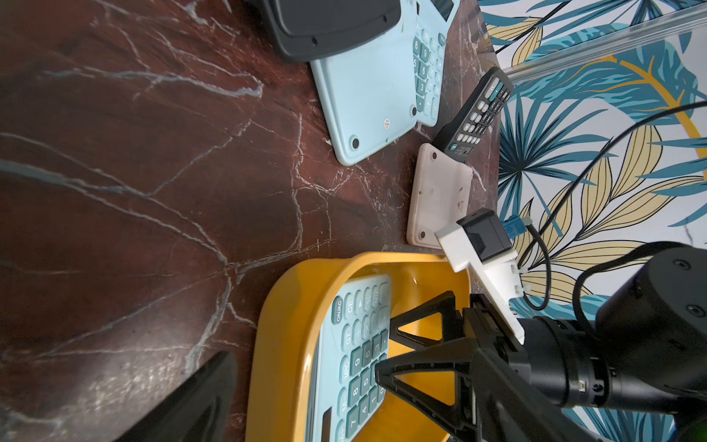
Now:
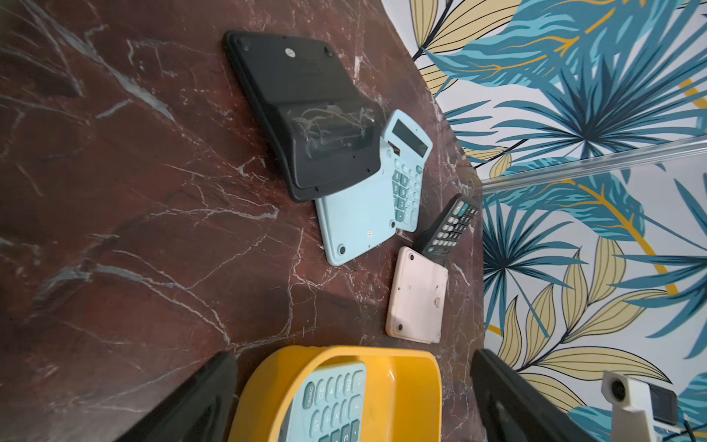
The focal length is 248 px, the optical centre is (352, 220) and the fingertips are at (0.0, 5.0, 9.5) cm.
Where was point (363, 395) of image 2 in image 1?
[390, 305]
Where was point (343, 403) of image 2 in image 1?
[372, 315]
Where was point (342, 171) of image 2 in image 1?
[349, 17]
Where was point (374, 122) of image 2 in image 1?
out of view
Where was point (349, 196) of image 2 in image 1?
[359, 66]
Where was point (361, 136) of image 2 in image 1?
out of view
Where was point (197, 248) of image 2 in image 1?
[148, 135]
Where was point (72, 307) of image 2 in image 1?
out of view
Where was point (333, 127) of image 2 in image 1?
out of view
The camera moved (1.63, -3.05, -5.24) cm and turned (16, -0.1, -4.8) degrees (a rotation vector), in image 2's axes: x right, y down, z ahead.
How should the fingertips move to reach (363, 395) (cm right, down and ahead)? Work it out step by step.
Match in image 1: (390, 305)
Lens distortion: small
With the camera's turn undone = (390, 305) rotated by (-16, 0.1, 4.8) degrees = (385, 397)
Parallax in x = 385 - 363 = 22 px
Pixels from centre = 385 - 352 = 33 px
Depth = (focal length · move right - pixels from centre · move ahead) / parallax = (248 · 1.63 - 33 · (-5.24)) / 22 = (404.24 - (-172.92)) / 22 = 577.16 / 22 = 26.2 cm
Right of the camera ≈ 1.1 cm
Down from the camera ≈ 17.4 cm
Offset = (right, down, depth) - fingertips = (1.1, 17.4, 26.2) - (0.0, 5.0, 9.5) = (1.1, 12.4, 16.7) cm
Would the fingertips close on that exact spot? no
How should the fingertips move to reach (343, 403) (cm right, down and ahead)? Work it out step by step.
Match in image 1: (372, 315)
Lens distortion: small
With the camera's turn undone = (372, 315) rotated by (-16, 0.1, 4.8) degrees = (363, 408)
Parallax in x = 363 - 343 = 20 px
Pixels from centre = 363 - 352 = 11 px
Depth = (focal length · move right - pixels from centre · move ahead) / parallax = (248 · 1.63 - 11 · (-5.24)) / 20 = (404.24 - (-57.64)) / 20 = 461.88 / 20 = 23.1 cm
Right of the camera ≈ -0.9 cm
Down from the camera ≈ 16.0 cm
Offset = (right, down, depth) - fingertips = (-0.9, 16.0, 23.1) - (0.0, 5.0, 9.5) = (-0.9, 11.0, 13.6) cm
Would the fingertips close on that exact spot? no
